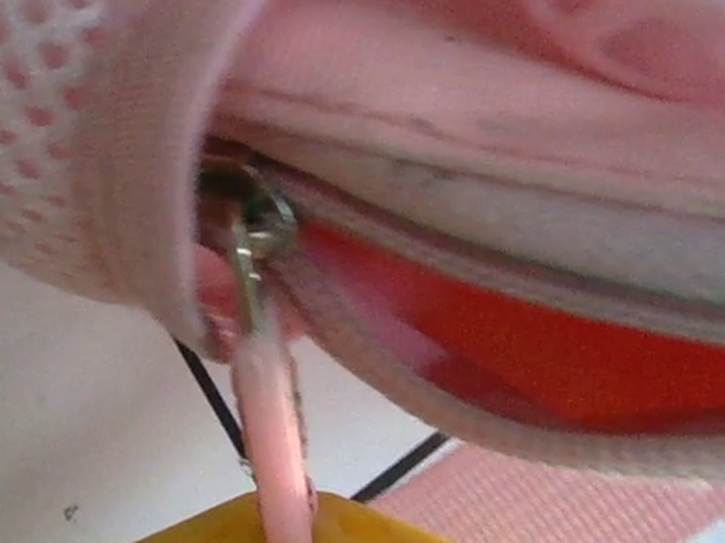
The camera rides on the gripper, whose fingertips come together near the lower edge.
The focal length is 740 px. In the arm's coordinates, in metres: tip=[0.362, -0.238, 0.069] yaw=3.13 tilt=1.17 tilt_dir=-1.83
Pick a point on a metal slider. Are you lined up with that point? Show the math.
Metal slider: pixel (259, 227)
Going straight down, the gripper lands at: (282, 534)
Offset right in the picture ≈ -0.024 m
Offset up in the picture ≈ 0.015 m
Picture right, in the arm's axes = (cos(yaw), sin(yaw)) = (cos(3.13), sin(3.13)) = (-1.000, 0.012)
Picture up, in the arm's axes = (-sin(yaw), cos(yaw)) = (-0.012, -1.000)
Move = offset right · picture right + offset up · picture up = -0.024 · (-1.000, 0.012) + 0.015 · (-0.012, -1.000) = (0.024, -0.015) m
New position = tip + move = (0.362, -0.238) + (0.024, -0.015) = (0.386, -0.253) m
Length of the move = √(0.024² + (-0.015)²) = 0.028 m
Lined up (within 0.02 m)? 0.028 ≥ 0.02, so no
